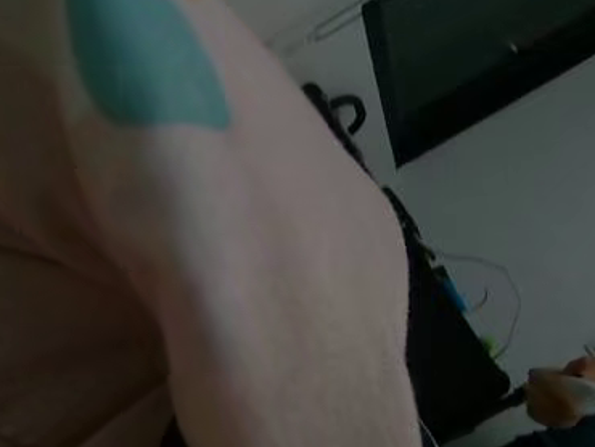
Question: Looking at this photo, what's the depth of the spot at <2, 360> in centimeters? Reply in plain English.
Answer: Roughly 9.6 cm.

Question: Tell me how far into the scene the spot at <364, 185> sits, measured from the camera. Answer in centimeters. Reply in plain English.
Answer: The depth is 8.4 cm.

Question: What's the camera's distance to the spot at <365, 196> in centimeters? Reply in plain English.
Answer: 8.1 cm from the camera.

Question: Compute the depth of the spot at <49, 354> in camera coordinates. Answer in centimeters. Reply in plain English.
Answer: The camera is 9.6 cm from the spot at <49, 354>.

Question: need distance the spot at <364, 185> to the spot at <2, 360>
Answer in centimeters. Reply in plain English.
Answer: About 6.1 cm apart.

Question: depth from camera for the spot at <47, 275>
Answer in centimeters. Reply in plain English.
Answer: Looks like 9.3 cm.

